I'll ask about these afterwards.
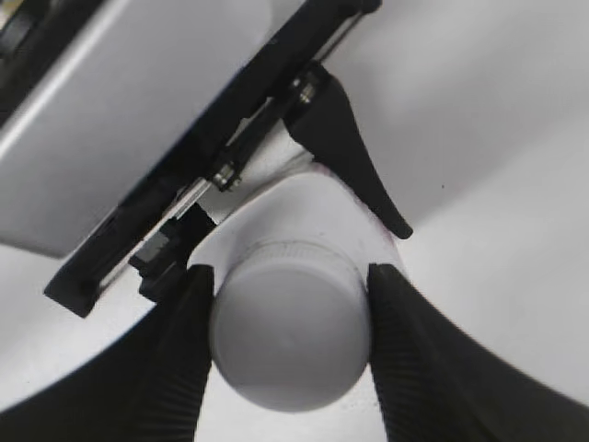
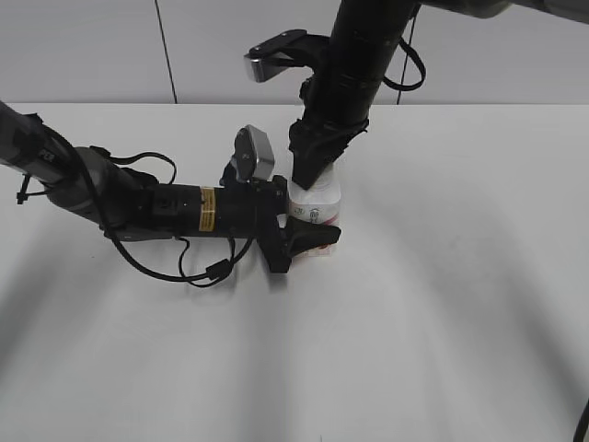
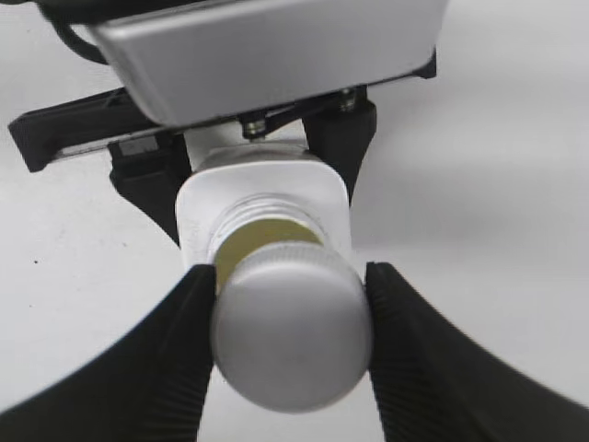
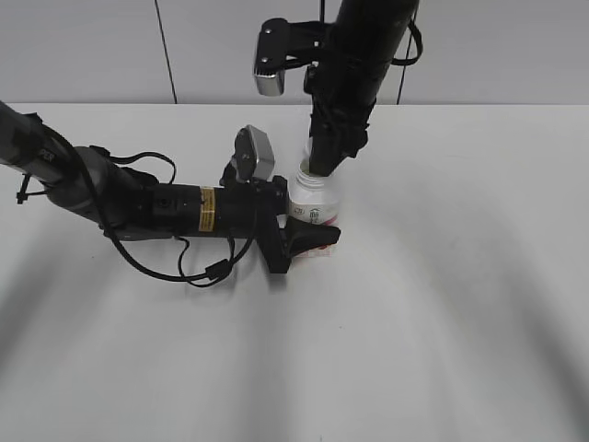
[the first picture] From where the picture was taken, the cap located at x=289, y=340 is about 4 inches away.
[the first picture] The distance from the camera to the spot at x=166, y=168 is 5 inches.
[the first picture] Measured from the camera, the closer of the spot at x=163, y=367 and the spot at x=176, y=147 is the spot at x=163, y=367.
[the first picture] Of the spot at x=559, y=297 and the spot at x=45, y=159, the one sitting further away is the spot at x=559, y=297.
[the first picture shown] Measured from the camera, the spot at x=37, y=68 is 3 inches away.
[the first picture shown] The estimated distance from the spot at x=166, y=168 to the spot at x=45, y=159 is 2 inches.
